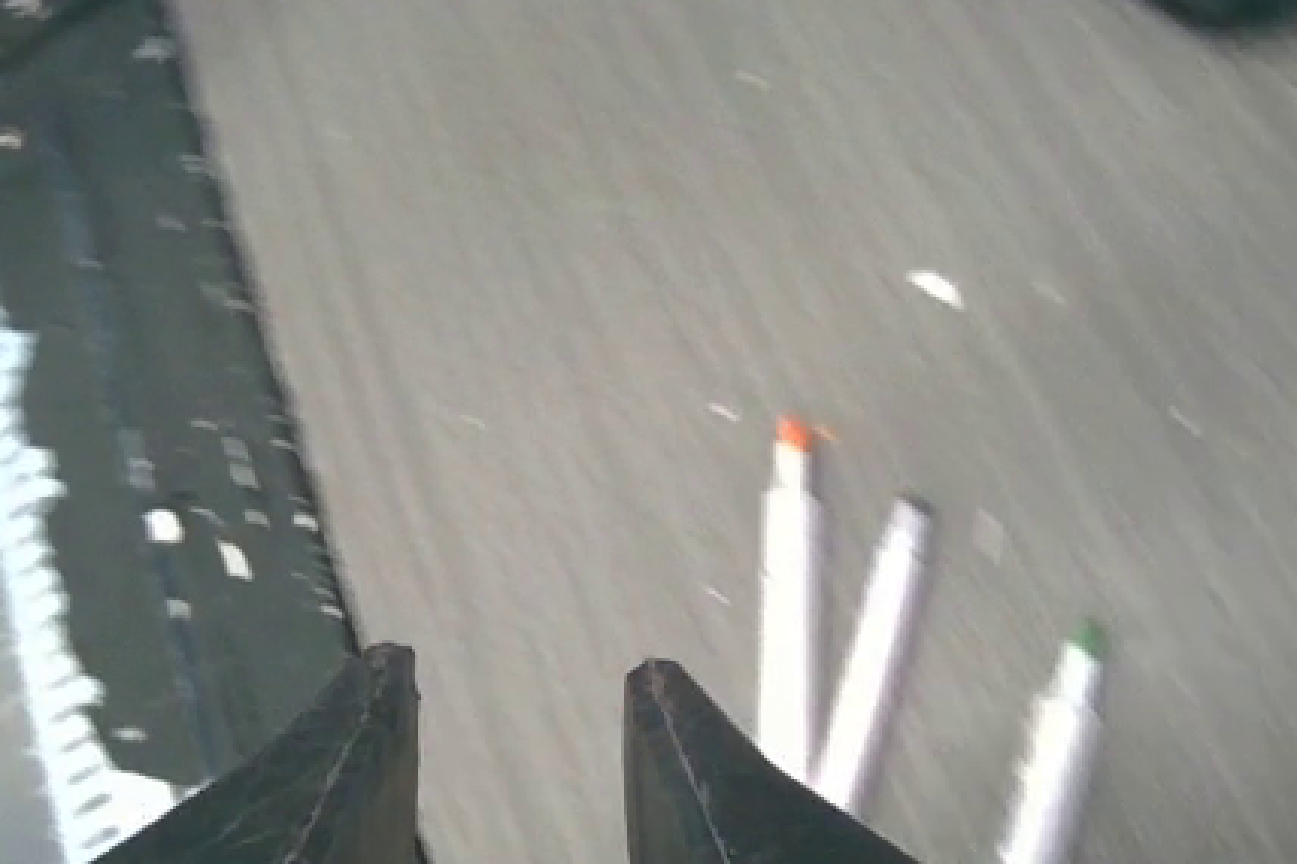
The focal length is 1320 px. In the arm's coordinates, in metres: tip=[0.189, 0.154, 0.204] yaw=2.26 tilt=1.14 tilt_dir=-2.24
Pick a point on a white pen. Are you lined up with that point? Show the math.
White pen: at (892, 595)
Going straight down, the gripper lands at: (864, 759)
Offset right in the image: about 0.010 m
Offset up in the image: about 0.039 m
Image right, in the arm's axes = (cos(yaw), sin(yaw)) = (cos(2.26), sin(2.26)) = (-0.636, 0.772)
Image up, in the arm's axes = (-sin(yaw), cos(yaw)) = (-0.772, -0.636)
Move = offset right * image right + offset up * image up = 0.010 * (-0.636, 0.772) + 0.039 * (-0.772, -0.636) = (-0.036, -0.017) m
Goal = tip + move = (0.189, 0.154) + (-0.036, -0.017) = (0.153, 0.137) m
Distance to move = sqrt((-0.036)^2 + (-0.017)^2) = 0.040 m
Lined up (within 0.02 m)? 0.040 >= 0.02, so no
